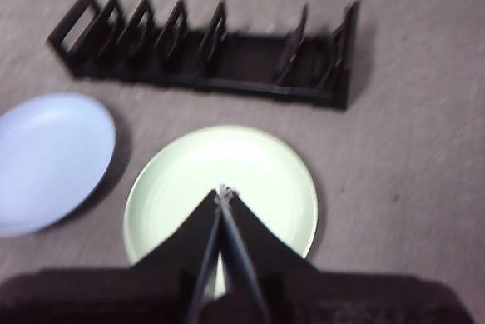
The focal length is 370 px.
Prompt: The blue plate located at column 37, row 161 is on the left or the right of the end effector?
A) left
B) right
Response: A

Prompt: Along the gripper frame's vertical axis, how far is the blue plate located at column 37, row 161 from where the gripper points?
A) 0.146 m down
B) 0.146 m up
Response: A

